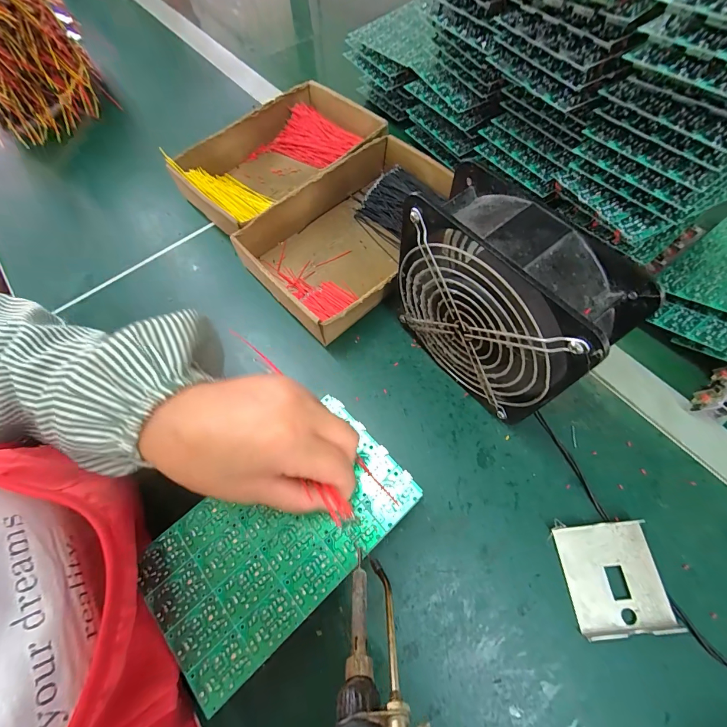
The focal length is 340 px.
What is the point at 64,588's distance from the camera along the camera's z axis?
19.4 cm

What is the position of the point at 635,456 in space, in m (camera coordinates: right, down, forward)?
(0.226, 0.077, 0.286)

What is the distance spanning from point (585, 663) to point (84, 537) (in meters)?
0.342

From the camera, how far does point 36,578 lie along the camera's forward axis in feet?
0.612

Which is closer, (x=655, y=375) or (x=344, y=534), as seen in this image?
(x=344, y=534)

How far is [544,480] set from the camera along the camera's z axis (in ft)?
0.924

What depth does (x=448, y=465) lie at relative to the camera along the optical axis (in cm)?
28.9

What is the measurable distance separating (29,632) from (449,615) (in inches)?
9.65

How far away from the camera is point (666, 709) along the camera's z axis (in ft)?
0.726

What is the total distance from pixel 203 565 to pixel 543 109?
0.488 m

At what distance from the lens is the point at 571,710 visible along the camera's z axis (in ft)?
0.732

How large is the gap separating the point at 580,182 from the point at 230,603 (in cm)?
45.1

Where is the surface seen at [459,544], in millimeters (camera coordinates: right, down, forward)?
(74, 139, 264)

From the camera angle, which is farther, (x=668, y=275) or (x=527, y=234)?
(x=668, y=275)

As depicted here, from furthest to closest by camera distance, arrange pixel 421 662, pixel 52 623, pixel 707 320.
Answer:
pixel 707 320, pixel 421 662, pixel 52 623

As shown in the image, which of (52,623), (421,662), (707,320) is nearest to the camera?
(52,623)

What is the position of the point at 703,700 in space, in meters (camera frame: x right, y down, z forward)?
(0.218, 0.217, 0.222)

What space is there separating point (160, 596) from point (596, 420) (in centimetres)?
35.6

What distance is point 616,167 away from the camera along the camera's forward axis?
0.296m

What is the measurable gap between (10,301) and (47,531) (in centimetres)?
17.3

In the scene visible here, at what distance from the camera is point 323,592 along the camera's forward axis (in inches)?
8.63

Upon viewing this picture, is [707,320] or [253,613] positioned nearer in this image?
[253,613]

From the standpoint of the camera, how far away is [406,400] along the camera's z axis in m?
0.316
